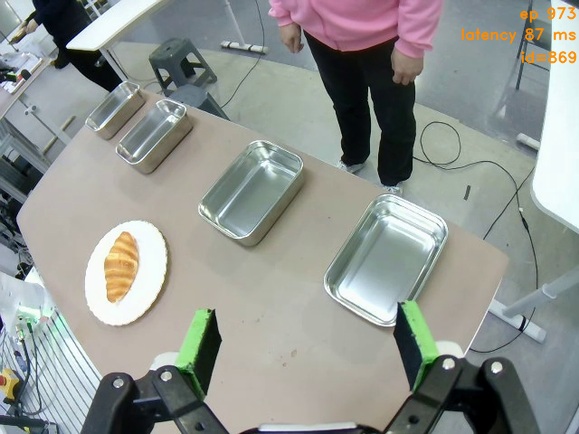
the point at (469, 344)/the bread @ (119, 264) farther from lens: the bread @ (119, 264)
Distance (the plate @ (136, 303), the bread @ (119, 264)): 84 millimetres
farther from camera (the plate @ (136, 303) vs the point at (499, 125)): the point at (499, 125)
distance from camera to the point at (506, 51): 1795 millimetres
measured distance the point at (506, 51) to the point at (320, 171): 2277 millimetres
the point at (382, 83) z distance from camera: 929 millimetres
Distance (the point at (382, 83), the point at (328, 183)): 542 millimetres
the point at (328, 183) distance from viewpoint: 592 millimetres
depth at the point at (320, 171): 607 millimetres
